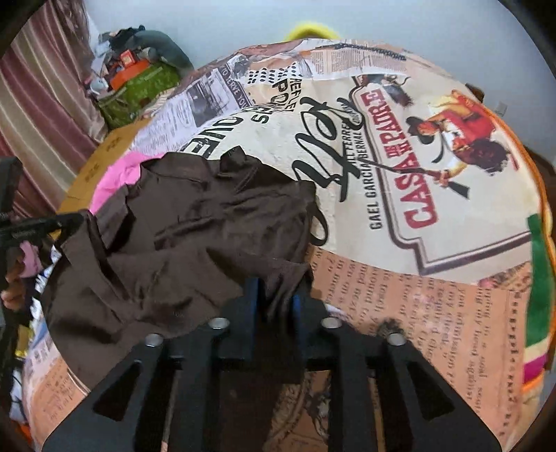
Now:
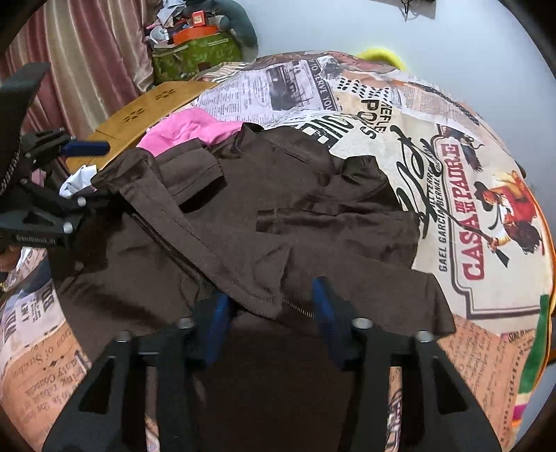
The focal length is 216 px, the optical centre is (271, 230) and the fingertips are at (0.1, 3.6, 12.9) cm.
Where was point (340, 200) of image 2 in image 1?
[218, 199]
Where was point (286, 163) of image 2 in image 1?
[171, 185]
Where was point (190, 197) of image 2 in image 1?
[114, 239]
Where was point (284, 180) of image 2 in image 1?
[172, 200]
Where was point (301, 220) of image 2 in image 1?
[186, 229]
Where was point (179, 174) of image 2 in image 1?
[106, 223]
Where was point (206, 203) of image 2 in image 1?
[128, 238]
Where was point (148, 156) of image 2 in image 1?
[91, 214]
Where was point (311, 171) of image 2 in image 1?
[190, 184]
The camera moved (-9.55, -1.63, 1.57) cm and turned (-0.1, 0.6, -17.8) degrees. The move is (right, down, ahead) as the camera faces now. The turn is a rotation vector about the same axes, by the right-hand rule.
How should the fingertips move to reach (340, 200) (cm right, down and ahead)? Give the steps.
Match in image 1: (218, 199)
Lens distortion: small
Corrected for the turn = (218, 199) rotated by (0.1, -0.6, 17.8) degrees = (228, 183)
Disparity in x = 228 - 340 = -112 px
Pixels from centre = 228 - 271 = -43 px
Depth = (focal length * move right - pixels from centre * move ahead) / disparity = (216 * (-9.55) - (-43) * 1.57) / (-112) = (-2062.8 - (-67.51)) / (-112) = -1995.29 / (-112) = 17.8 cm
Right of the camera ~ 5.9 cm
Down from the camera ~ -2.6 cm
Offset = (right, down, depth) - fingertips = (5.9, -2.6, 17.8) - (0.1, 3.6, 12.9) = (5.8, -6.2, 4.9) cm
If I closed now, would that point be between the fingertips? no
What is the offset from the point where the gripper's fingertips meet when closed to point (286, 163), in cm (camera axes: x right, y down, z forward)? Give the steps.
Match in image 1: (171, 185)
Lens distortion: too large to triangulate
Depth by eye ~ 17.5 cm
Right of the camera ~ 1.3 cm
Down from the camera ~ -5.7 cm
Offset = (right, down, depth) - fingertips = (1.3, -5.7, 17.5) - (0.1, 3.6, 12.9) = (1.2, -9.3, 4.6) cm
If I closed now, would that point be between the fingertips? no
